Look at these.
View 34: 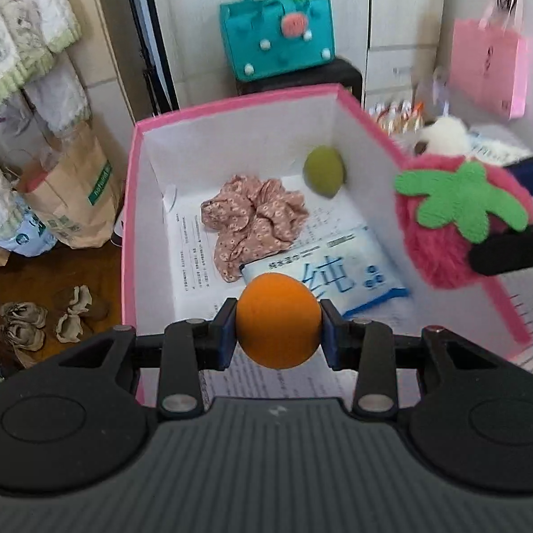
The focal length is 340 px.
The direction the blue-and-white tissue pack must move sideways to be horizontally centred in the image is left.
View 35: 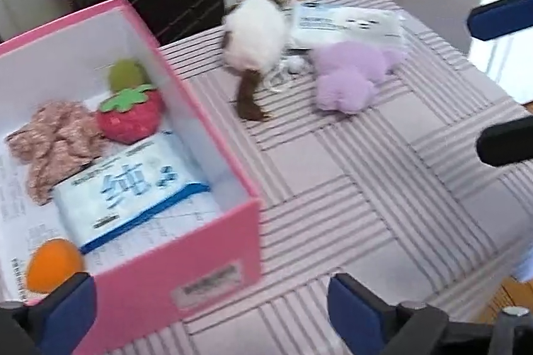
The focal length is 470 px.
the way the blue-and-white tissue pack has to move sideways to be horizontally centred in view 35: right.
